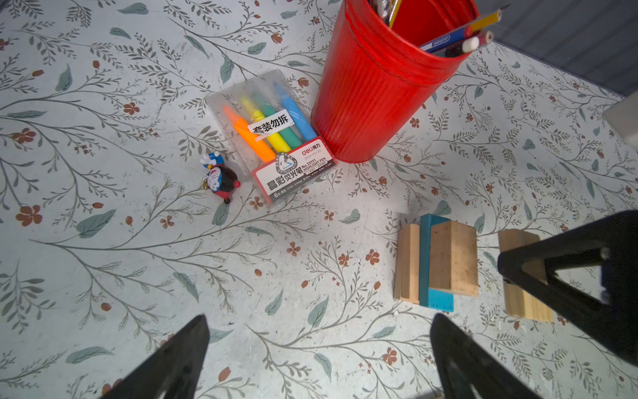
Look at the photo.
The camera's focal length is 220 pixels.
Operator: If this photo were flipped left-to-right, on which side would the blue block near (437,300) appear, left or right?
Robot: Left
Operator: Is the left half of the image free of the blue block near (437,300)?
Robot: Yes
